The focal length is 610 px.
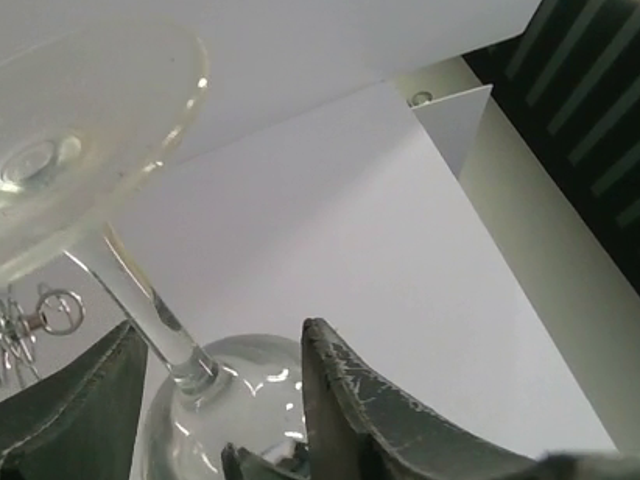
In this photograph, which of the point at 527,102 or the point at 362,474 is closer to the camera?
the point at 362,474

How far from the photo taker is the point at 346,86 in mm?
1044

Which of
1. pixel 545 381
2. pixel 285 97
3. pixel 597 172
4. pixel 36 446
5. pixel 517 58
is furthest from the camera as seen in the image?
pixel 517 58

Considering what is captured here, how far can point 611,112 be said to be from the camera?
2294mm

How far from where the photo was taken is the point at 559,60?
2416mm

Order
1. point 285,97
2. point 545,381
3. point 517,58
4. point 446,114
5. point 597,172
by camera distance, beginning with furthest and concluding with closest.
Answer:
point 517,58, point 597,172, point 446,114, point 285,97, point 545,381

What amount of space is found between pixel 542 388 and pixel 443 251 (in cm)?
24.0

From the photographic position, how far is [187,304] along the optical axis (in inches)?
35.48

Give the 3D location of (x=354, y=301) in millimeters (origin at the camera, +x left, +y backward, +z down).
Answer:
(-49, -922, 92)

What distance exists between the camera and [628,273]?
242.5 cm

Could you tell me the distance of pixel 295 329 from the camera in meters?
0.898

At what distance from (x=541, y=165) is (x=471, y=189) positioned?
0.329 meters

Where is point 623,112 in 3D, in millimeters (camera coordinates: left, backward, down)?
(-1069, -2245, -451)

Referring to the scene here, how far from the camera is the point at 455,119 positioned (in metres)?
1.371

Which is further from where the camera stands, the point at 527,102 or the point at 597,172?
the point at 527,102

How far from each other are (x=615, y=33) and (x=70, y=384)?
2.452m

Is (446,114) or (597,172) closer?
(446,114)

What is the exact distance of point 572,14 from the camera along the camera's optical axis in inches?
90.84

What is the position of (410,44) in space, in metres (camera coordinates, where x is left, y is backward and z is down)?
(-0.150, -1.036, -0.330)

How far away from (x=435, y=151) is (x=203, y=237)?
1.341 feet

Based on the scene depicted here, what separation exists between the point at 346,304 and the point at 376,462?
854mm

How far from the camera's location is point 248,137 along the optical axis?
102.2cm

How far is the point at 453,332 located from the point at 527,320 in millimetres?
113
